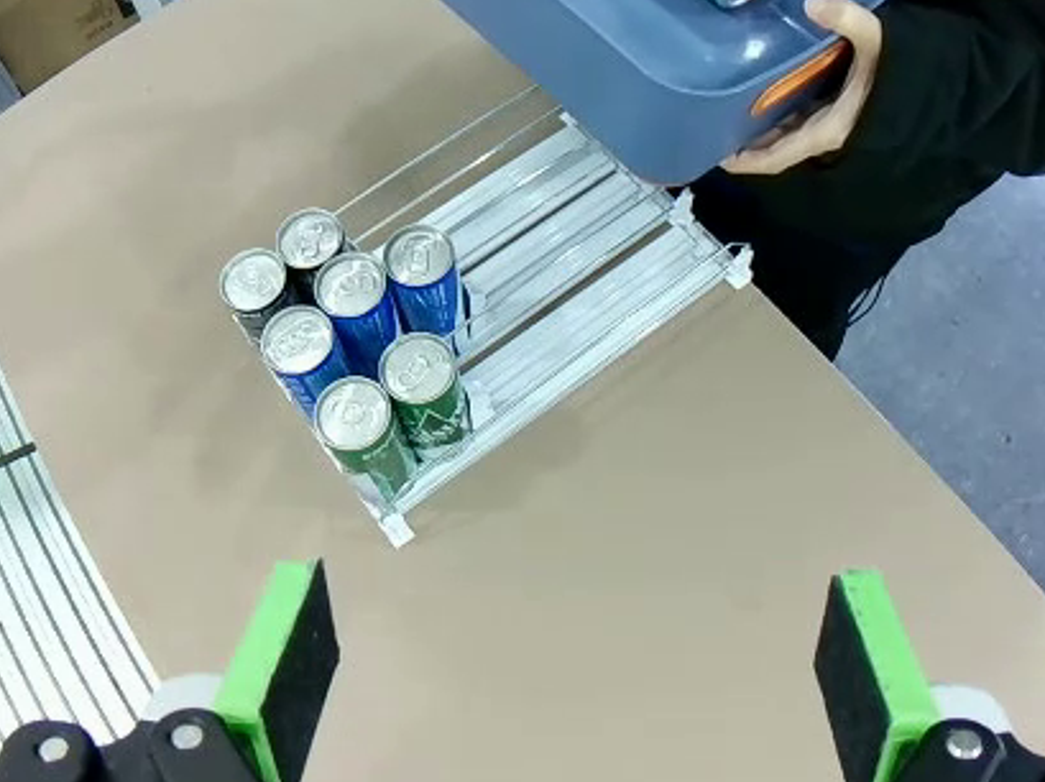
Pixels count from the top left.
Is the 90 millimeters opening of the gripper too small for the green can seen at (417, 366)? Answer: No
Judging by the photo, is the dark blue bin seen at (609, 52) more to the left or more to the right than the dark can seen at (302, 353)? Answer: right
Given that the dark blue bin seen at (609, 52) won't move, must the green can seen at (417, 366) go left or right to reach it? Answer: right
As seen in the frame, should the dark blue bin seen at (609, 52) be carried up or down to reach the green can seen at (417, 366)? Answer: down
